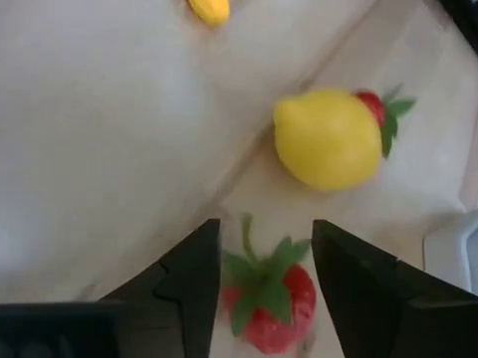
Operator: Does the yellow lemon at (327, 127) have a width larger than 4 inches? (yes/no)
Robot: No.
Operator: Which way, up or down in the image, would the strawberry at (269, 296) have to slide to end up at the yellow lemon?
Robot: up
